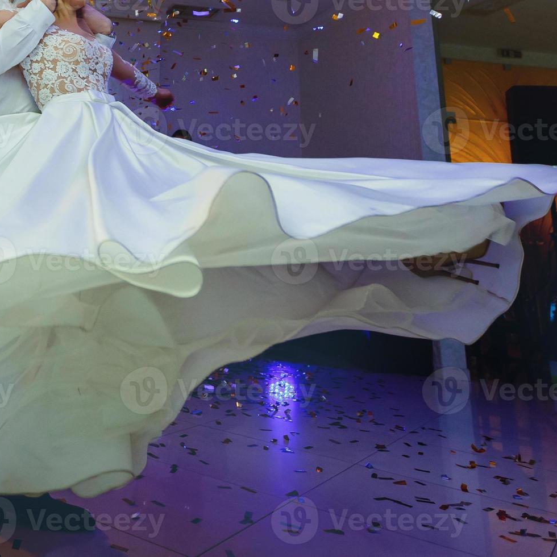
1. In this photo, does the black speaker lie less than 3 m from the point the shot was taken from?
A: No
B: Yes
A
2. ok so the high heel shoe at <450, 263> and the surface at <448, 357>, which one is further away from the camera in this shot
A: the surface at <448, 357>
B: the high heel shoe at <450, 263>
A
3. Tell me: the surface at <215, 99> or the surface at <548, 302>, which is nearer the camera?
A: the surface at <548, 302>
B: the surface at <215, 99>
A
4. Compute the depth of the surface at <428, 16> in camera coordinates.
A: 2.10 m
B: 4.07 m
B
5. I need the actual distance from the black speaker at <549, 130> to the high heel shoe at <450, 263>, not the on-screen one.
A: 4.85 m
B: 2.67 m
B
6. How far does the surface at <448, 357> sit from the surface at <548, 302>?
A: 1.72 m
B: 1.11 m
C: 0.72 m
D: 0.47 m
C
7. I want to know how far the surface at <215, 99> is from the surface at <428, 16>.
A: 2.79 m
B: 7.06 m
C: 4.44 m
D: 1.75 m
D
